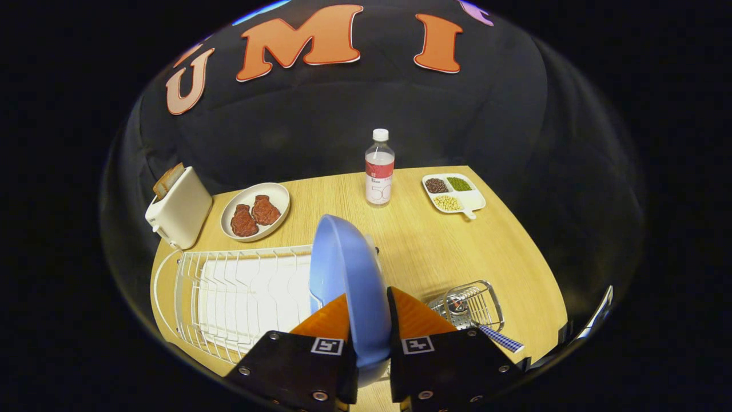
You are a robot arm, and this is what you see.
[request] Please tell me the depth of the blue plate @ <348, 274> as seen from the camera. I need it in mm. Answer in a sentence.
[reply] From the viewpoint of this photo, the blue plate @ <348, 274> is 98 mm away.
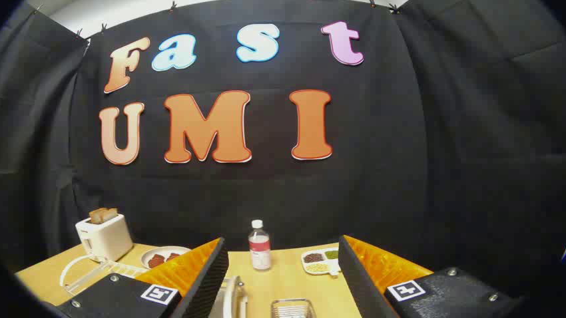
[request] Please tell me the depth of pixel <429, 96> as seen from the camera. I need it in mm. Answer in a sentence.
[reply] From the viewpoint of this photo, pixel <429, 96> is 732 mm away.
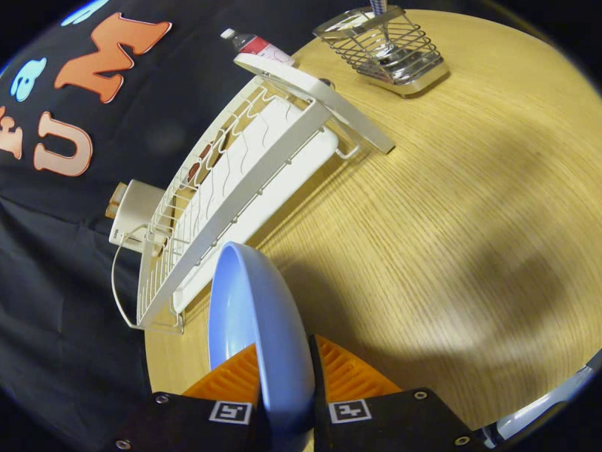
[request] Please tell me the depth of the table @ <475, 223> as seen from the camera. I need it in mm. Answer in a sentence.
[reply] From the viewpoint of this photo, the table @ <475, 223> is 134 mm away.
